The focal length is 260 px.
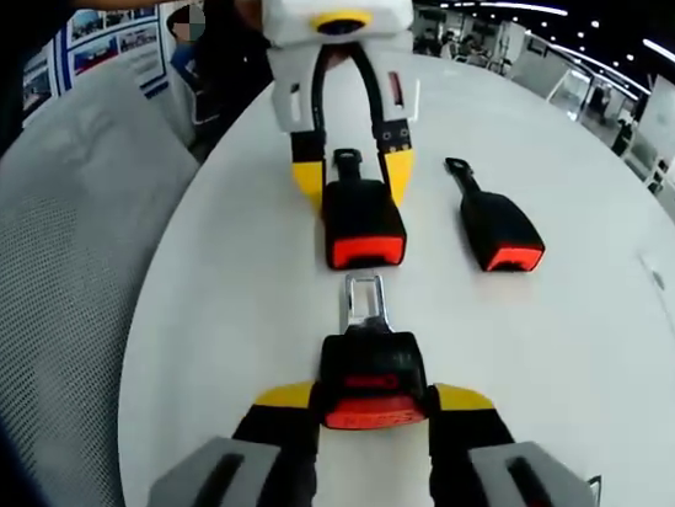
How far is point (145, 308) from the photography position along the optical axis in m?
0.16

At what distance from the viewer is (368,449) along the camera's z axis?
10.5 centimetres

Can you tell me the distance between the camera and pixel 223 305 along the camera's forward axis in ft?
0.53

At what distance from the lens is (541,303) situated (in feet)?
0.50

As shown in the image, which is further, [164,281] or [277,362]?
[164,281]

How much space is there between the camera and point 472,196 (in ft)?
0.64

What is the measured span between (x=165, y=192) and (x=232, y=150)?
0.344 ft

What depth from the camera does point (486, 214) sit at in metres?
0.17

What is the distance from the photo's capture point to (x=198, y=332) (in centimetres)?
14.8

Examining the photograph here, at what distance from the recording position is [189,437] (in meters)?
0.10

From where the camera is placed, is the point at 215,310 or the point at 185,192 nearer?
the point at 215,310

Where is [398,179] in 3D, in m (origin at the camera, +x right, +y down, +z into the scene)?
(0.043, -0.054, 0.180)

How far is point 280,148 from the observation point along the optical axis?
29.1cm

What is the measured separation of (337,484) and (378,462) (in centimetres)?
2.5

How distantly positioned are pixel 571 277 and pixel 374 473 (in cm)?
22.7

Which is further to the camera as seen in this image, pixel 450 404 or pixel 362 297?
pixel 362 297

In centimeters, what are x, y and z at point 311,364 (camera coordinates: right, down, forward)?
(-1.5, 6.2, 13.6)

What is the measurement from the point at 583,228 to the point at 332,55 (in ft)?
1.06

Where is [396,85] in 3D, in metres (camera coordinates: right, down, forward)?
(0.036, -0.113, 0.145)

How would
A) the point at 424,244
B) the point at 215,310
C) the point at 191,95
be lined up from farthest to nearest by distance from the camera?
the point at 191,95 > the point at 424,244 > the point at 215,310

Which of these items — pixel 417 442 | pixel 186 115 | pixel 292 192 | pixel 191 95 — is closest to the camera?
pixel 417 442

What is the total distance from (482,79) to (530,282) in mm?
1046

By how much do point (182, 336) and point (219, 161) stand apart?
0.717ft
